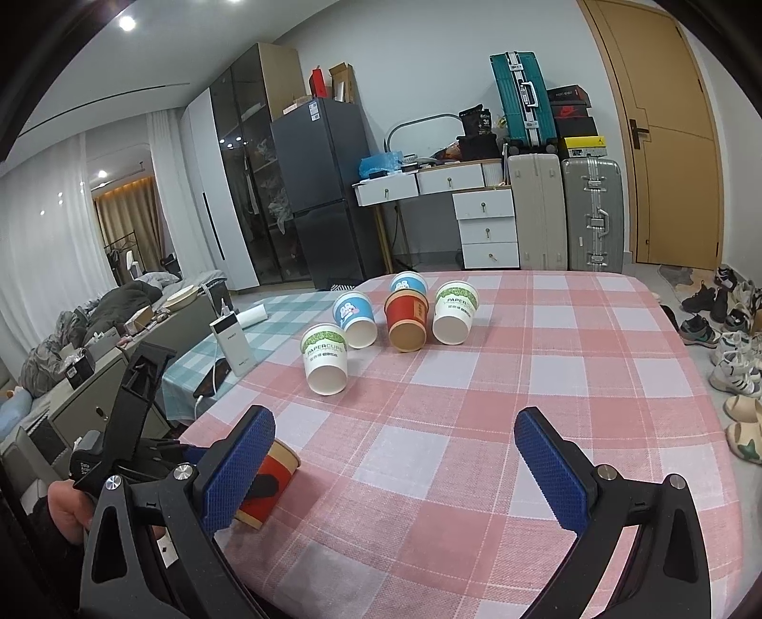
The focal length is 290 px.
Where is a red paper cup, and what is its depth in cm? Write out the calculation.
Pixel: (406, 308)
Edge pixels: (406, 289), (406, 352)
Apparent size = 352 - 289 = 63 px
Actual size ≈ 10.2 cm
Depth = focal length * actual size / apparent size = 290 * 10.2 / 63 = 47.0 cm
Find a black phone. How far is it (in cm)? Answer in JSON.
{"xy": [207, 390], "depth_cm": 62.0}
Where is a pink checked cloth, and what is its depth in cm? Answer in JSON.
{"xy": [414, 508], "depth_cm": 21.8}
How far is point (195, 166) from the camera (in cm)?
230.7
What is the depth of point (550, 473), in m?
0.079
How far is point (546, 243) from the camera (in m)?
1.507
